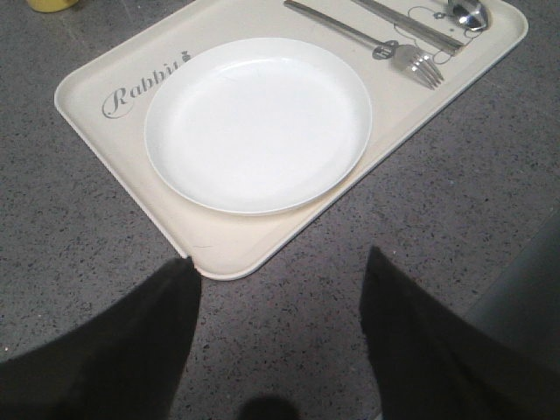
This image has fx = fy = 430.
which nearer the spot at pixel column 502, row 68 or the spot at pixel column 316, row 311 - The spot at pixel column 316, row 311.
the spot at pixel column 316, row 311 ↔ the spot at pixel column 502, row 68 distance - 27 centimeters.
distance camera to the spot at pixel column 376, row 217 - 31 centimeters.
